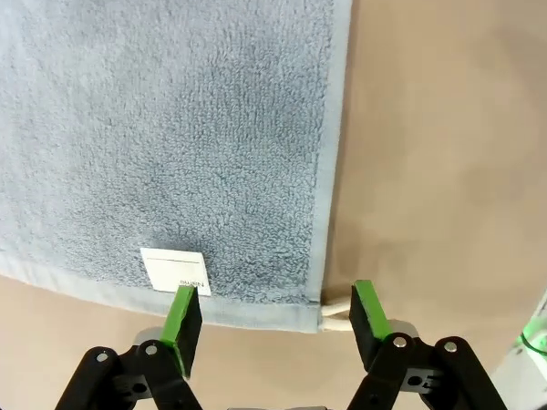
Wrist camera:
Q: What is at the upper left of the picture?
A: It is a grey-blue towel with a flat woven border.
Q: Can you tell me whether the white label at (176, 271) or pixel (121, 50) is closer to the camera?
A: pixel (121, 50)
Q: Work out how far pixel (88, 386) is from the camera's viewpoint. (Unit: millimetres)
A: 76
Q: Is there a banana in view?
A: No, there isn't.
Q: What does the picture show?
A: A grey-blue towel with a white tag lies on a tan surface, with black and green gripper fingers at the bottom edge.
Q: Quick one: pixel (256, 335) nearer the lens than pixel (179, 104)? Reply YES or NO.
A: NO
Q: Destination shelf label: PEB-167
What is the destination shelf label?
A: The destination shelf label is PEB-167.
